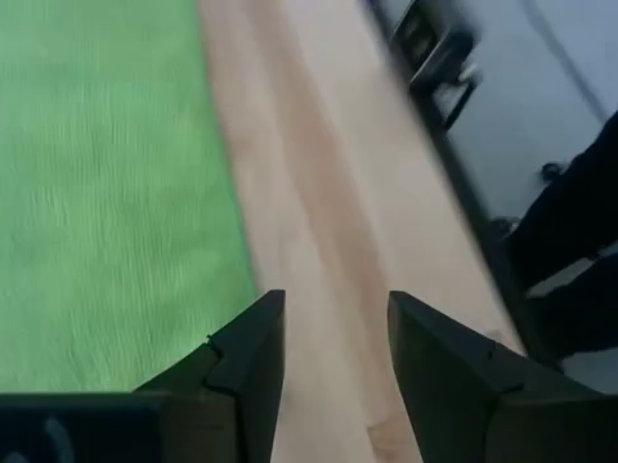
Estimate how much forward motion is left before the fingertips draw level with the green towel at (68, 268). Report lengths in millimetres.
73 millimetres.
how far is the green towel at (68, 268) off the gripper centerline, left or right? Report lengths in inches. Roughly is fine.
4 inches left.
